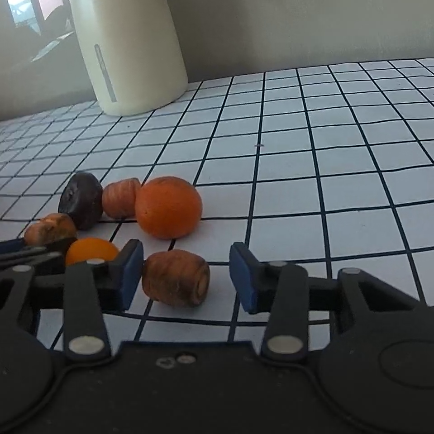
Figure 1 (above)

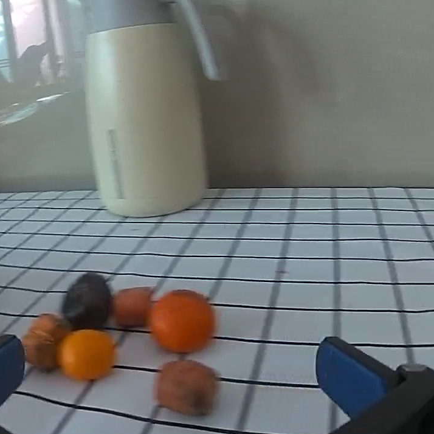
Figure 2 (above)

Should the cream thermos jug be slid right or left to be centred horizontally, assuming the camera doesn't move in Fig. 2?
right
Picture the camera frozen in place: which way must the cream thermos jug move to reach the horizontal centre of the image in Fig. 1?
right
